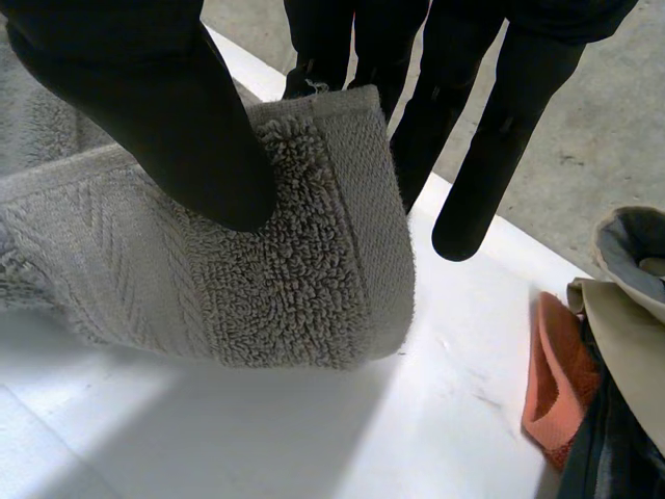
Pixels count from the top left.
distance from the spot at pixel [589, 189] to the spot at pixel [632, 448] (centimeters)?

Roughly 35.9 centimeters

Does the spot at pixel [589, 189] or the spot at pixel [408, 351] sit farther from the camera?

The spot at pixel [589, 189]

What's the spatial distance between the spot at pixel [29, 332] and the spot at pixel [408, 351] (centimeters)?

Roughly 17.1 centimeters

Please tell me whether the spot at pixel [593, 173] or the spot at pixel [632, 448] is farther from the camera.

The spot at pixel [593, 173]

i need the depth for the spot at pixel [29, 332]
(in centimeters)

Roughly 14.5 centimeters

